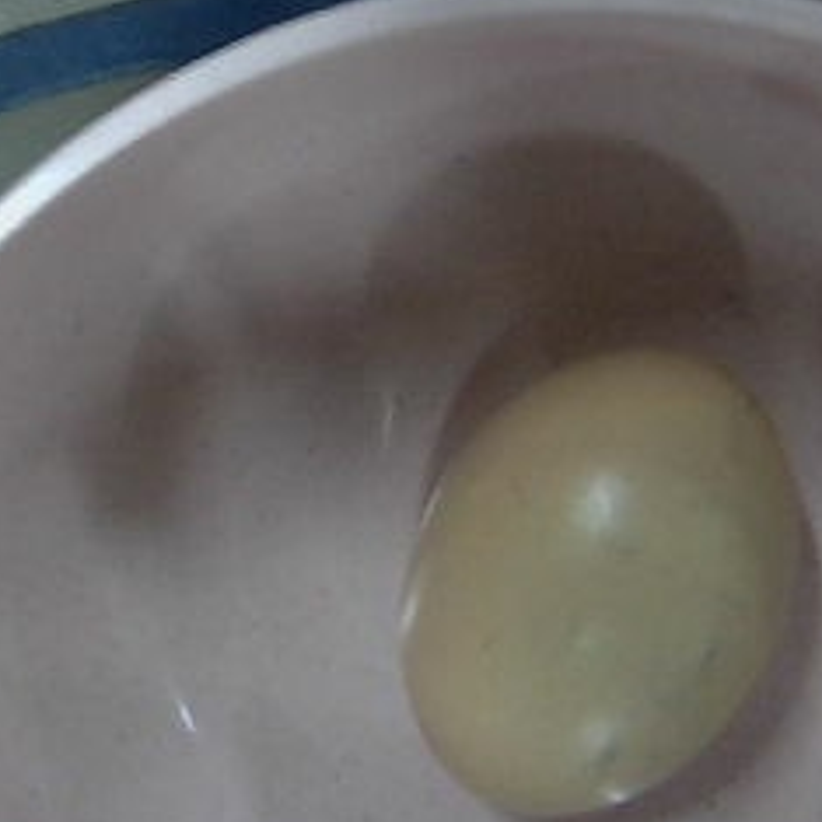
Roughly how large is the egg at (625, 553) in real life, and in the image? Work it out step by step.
Real size ≈ 5.5 cm
Edges: (431, 748), (765, 414)
Size in the image = √((765 − 431)² + (748 − 414)²) = 472 px
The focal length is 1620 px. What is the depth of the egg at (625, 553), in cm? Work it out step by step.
Distance = focal length × real size ÷ size in the image = 1620 × 5.5 ÷ 472 = 18.9 cm
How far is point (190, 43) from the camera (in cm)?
20.3
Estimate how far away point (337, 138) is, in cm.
18.5
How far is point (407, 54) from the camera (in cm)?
17.3
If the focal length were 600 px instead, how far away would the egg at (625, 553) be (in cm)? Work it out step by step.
Distance = focal length × real size ÷ size in the image = 600 × 5.5 ÷ 472 = 7.0 cm
